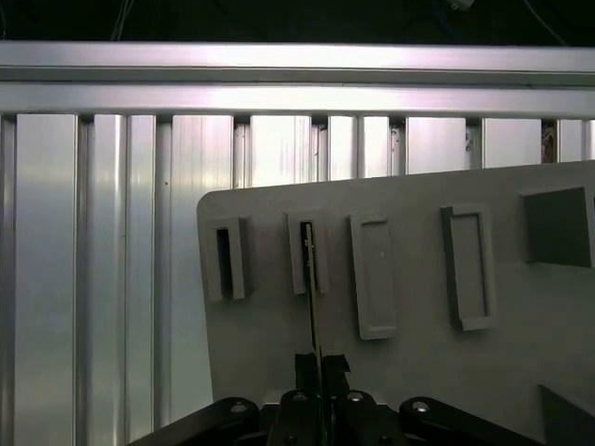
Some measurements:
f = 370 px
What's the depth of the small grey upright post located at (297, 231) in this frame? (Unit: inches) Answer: 6.6
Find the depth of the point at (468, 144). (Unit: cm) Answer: 19.3
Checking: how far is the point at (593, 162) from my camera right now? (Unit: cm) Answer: 18.6
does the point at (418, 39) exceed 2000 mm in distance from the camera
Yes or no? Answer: no
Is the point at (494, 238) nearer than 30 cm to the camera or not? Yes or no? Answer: yes
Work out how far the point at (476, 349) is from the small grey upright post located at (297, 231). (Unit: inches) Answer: 4.2
